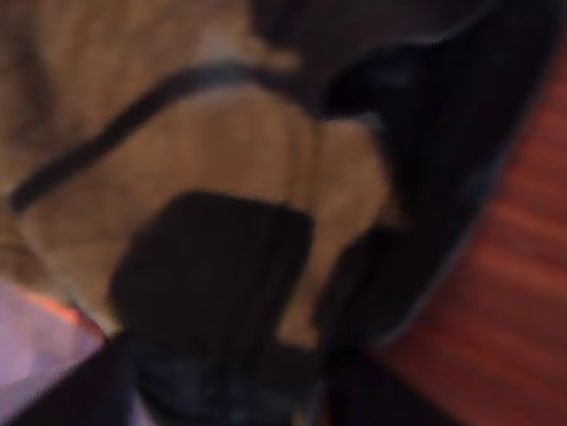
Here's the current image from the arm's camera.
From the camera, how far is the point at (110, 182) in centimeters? 14.9
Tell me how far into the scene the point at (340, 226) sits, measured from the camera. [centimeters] 12.7
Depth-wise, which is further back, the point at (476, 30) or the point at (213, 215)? point at (213, 215)
